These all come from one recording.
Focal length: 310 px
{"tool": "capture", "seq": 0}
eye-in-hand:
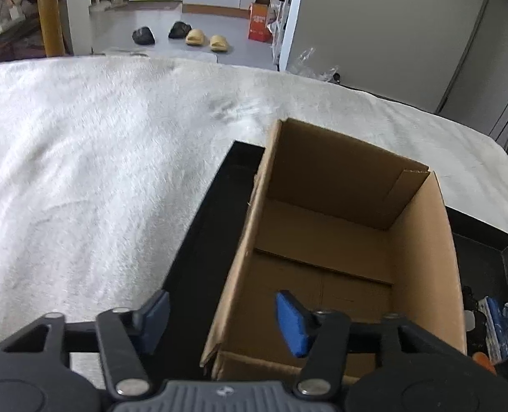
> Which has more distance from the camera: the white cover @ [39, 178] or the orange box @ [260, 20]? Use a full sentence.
Of the orange box @ [260, 20] and the white cover @ [39, 178], the more remote from the camera is the orange box.
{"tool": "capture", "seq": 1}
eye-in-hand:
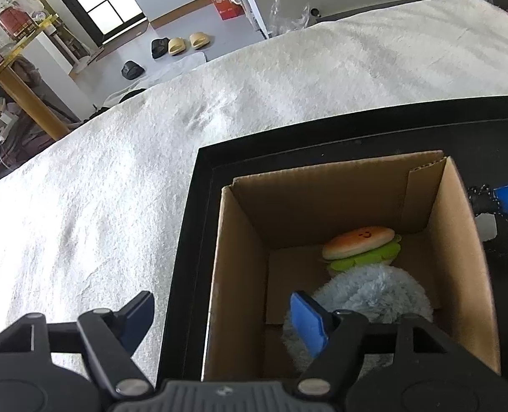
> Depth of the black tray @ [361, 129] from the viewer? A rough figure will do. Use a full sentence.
The camera sees the black tray @ [361, 129] at a depth of 29 centimeters.
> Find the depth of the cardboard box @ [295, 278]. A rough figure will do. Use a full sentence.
The camera sees the cardboard box @ [295, 278] at a depth of 23 centimeters.
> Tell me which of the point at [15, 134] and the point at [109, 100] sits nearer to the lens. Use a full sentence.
Comparing the point at [15, 134] with the point at [109, 100], the nearer to the camera is the point at [15, 134].
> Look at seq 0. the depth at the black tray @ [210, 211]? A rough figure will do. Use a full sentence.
Relative to the camera, the black tray @ [210, 211] sits at a depth of 27 centimeters.
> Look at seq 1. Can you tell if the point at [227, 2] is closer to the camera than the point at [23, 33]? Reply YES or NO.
NO.
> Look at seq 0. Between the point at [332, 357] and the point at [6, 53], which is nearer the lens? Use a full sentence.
Between the point at [6, 53] and the point at [332, 357], the one closer to the camera is the point at [332, 357].
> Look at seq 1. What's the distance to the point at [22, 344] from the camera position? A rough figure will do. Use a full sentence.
The point at [22, 344] appears at a camera distance of 7 centimeters.
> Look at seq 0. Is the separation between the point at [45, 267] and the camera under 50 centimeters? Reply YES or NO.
YES.
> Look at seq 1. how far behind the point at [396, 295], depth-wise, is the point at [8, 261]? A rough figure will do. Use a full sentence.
The depth of the point at [8, 261] minus the depth of the point at [396, 295] comes out to 27 centimeters.
